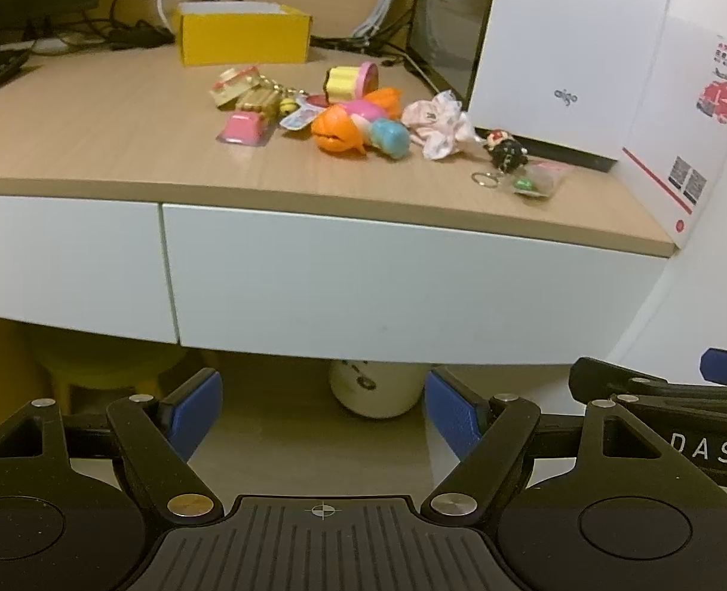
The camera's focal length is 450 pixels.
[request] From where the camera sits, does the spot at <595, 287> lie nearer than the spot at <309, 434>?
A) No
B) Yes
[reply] B) Yes
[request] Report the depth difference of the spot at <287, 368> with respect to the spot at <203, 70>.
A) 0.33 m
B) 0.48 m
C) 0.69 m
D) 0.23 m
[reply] C) 0.69 m
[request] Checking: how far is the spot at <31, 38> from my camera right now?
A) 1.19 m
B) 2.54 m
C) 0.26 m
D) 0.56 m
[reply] D) 0.56 m
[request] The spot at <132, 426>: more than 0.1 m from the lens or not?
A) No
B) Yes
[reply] A) No
